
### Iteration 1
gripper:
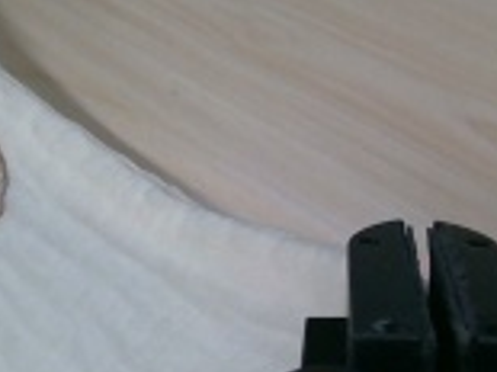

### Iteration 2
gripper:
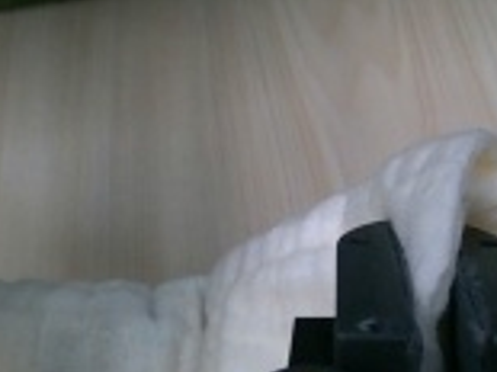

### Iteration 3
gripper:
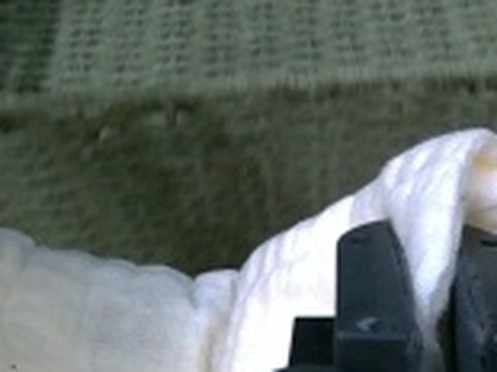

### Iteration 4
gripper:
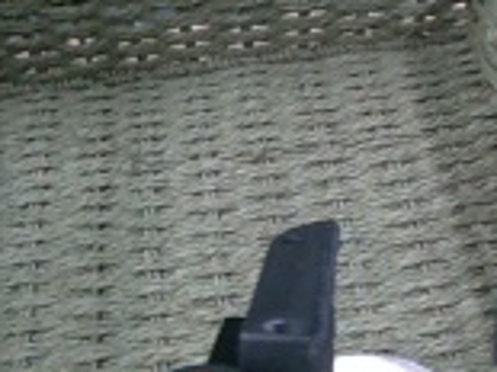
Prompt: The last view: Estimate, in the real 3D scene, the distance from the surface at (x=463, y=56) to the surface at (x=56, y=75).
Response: 7.8 inches.

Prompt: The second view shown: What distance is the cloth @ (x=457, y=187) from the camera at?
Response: 3.6 inches.

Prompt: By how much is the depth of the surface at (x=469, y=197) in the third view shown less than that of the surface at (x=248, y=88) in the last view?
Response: 9.7 inches.

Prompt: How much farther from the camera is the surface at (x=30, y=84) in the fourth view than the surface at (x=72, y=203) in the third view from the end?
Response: 3.7 inches.

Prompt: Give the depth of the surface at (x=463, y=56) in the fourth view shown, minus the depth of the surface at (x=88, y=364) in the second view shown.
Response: 8.5 inches.

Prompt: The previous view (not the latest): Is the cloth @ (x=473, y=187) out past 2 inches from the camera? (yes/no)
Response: Yes.

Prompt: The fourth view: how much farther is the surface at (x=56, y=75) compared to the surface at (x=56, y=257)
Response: 2.0 inches.

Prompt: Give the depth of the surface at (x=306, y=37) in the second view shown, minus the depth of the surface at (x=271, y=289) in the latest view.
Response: 8.0 inches.

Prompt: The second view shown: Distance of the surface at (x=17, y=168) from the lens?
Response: 10.6 inches.

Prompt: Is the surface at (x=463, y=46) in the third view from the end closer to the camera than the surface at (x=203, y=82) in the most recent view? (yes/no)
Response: Yes.

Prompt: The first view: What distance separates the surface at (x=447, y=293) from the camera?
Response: 3.2 inches.

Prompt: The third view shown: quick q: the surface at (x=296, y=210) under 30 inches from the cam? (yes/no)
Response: Yes.

